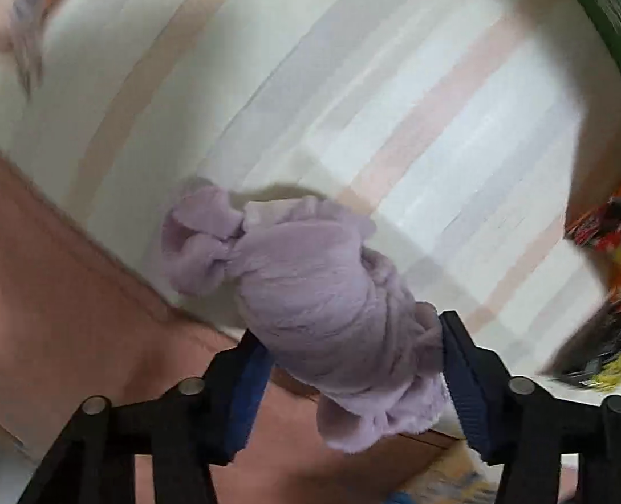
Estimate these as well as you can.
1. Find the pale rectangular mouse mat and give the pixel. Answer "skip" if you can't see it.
skip
2. Check whether the camera can see a cream striped cloth. Return a boolean.
True
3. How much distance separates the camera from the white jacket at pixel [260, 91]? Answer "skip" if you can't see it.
skip
4. Depth to the knotted lilac fleece cloth at pixel [318, 290], please. Answer "skip" if you can't see it.
9.0 centimeters.
